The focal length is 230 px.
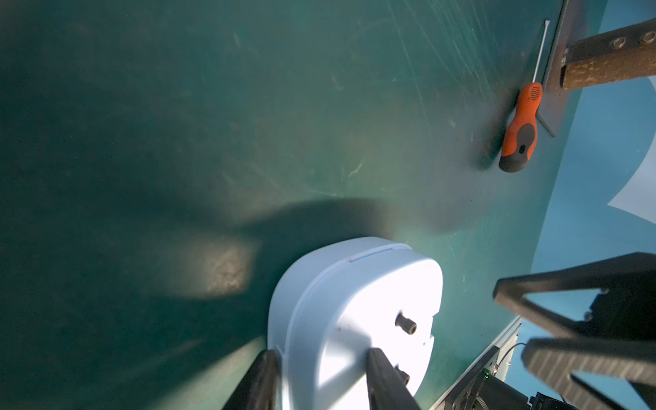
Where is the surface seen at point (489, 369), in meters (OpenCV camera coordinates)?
(0.297, 0.248, 0.409)

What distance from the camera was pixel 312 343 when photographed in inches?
3.15

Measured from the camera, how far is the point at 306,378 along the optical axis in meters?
0.08

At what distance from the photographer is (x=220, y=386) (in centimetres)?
10.0

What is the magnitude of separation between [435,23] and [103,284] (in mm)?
191

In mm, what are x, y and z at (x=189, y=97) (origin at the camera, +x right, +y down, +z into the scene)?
(-42, -36, 71)

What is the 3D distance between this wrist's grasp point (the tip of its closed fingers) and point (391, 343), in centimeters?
3.2

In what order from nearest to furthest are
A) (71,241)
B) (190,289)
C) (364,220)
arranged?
(71,241)
(190,289)
(364,220)

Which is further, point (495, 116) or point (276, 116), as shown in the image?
point (495, 116)

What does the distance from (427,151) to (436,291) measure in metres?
0.09

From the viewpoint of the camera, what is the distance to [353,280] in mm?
90

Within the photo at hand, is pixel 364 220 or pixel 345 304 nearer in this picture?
pixel 345 304

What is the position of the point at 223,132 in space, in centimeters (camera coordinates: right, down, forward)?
(-3.5, -2.8, 7.9)

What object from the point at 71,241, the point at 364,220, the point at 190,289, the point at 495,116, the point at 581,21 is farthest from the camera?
the point at 581,21

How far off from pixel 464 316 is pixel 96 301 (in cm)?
33.9

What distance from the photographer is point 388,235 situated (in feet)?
0.49

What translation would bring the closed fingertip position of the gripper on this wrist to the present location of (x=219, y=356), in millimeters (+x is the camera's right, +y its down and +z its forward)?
(-44, 3, 1)

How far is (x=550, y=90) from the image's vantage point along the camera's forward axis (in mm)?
289

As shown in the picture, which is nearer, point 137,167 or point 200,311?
point 137,167

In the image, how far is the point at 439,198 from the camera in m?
0.18

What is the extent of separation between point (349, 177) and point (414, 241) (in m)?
0.08

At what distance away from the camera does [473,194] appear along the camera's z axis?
22.0 cm

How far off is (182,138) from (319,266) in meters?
0.07

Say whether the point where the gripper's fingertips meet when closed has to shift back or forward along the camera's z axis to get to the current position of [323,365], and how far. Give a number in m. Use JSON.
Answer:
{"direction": "back", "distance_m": 0.017}

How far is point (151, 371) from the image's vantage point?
8.2cm

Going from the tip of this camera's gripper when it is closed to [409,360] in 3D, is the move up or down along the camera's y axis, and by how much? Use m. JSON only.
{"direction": "down", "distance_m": 0.018}

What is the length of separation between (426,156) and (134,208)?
160 mm
